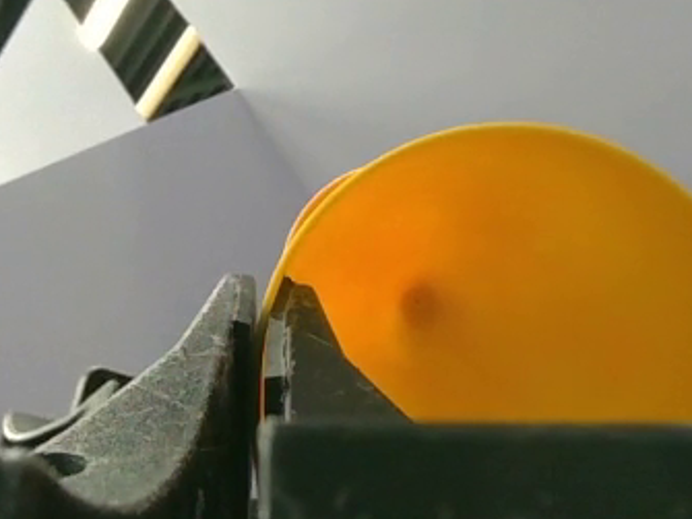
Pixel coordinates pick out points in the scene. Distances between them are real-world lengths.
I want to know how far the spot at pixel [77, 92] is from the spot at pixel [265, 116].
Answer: 16.6 inches
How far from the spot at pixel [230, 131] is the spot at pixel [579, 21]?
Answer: 18.7 inches
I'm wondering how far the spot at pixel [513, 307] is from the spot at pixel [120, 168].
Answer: 33.7 inches
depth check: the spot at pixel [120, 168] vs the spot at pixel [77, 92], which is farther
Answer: the spot at pixel [77, 92]
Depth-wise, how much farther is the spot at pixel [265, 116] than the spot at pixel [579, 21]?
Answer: 14.5 inches
